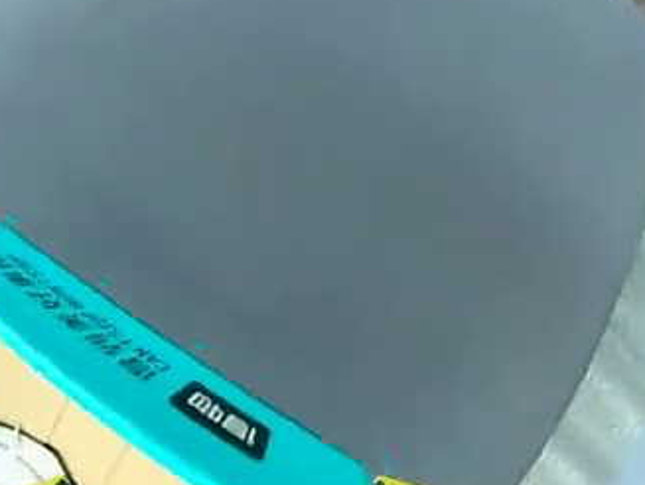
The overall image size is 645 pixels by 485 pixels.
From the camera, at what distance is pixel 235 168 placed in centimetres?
29.7

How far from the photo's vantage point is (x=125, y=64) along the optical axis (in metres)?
0.308

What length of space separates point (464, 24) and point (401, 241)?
21.8 centimetres

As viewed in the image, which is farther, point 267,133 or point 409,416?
point 267,133

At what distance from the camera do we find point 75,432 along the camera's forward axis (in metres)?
0.257

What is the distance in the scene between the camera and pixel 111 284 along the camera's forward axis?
28.0cm

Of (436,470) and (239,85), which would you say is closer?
(436,470)

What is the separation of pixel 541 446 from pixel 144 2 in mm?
511

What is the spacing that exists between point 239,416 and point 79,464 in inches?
6.42

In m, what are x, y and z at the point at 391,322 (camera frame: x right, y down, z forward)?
(0.049, 0.054, 0.287)

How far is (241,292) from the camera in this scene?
0.932ft

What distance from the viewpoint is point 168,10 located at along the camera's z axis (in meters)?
0.317

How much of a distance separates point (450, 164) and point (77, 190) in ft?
0.949

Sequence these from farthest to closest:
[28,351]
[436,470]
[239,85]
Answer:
[239,85] → [436,470] → [28,351]

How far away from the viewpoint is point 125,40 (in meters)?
0.311

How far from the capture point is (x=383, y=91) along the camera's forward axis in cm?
31.2

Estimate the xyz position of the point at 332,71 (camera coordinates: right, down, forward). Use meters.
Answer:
(0.014, -0.135, 0.312)

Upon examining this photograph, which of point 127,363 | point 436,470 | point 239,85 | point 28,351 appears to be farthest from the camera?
point 239,85

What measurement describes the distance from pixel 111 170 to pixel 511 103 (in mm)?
332

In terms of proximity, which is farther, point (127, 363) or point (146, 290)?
point (146, 290)

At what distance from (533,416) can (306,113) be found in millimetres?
291

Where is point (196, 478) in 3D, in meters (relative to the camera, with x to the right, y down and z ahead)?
(-0.045, 0.089, 0.135)

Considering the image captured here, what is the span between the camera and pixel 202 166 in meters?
0.296
